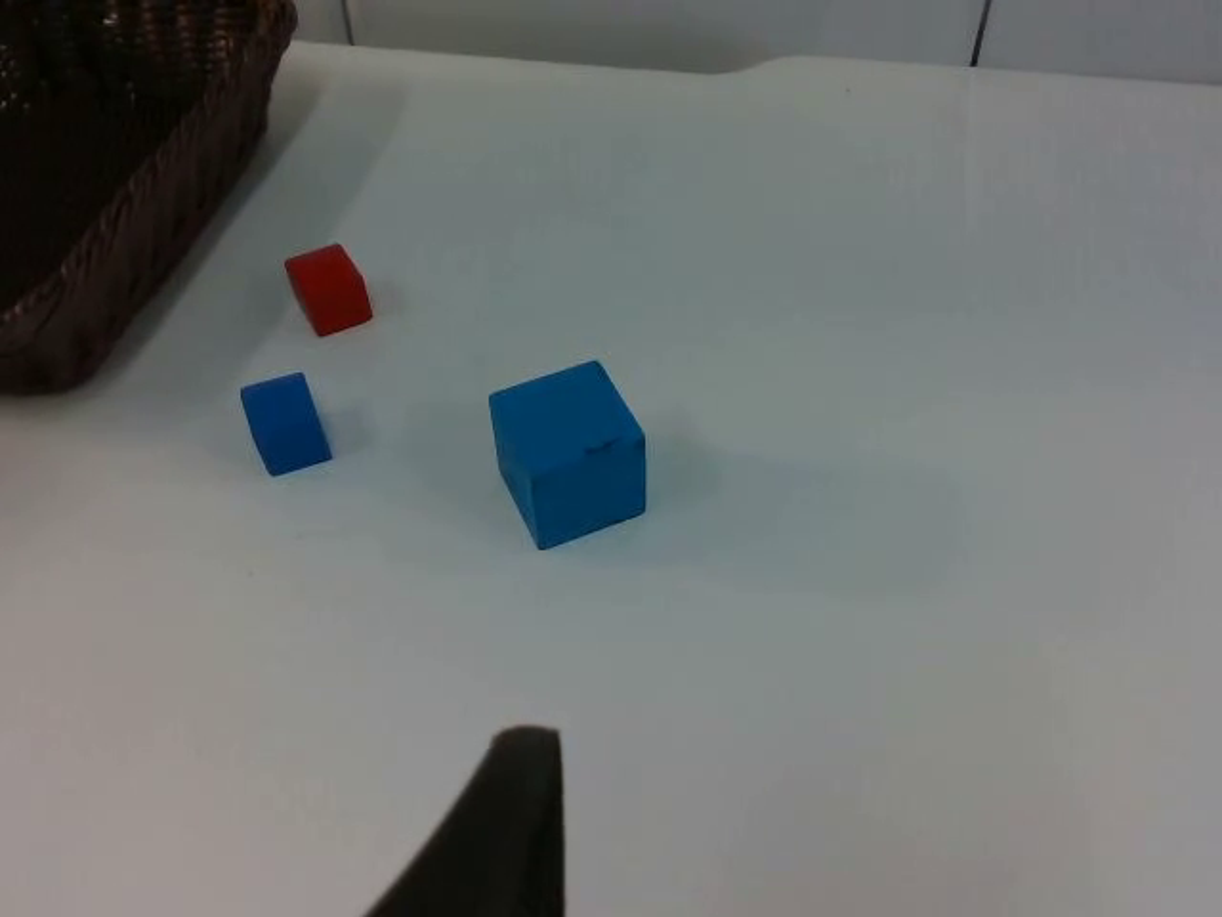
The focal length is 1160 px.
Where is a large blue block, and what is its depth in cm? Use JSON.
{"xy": [568, 453], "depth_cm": 45.2}
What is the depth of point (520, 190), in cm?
64.8
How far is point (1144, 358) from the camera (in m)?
0.552
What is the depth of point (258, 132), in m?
0.651
